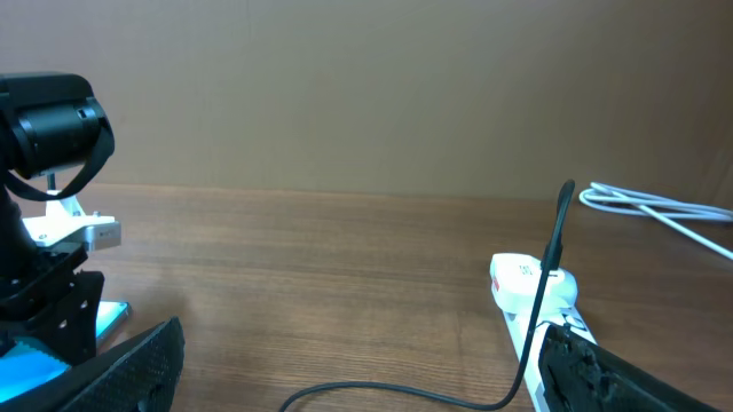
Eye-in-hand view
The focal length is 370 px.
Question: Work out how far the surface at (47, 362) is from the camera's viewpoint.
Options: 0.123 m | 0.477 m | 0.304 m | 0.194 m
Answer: 0.304 m

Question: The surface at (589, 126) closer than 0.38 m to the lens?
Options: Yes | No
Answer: No

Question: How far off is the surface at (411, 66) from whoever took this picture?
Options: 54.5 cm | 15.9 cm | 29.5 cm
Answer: 54.5 cm

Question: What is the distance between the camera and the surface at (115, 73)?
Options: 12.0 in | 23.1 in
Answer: 23.1 in

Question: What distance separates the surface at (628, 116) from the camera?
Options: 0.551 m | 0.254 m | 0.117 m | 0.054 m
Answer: 0.551 m

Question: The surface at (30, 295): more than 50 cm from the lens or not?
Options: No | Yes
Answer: No

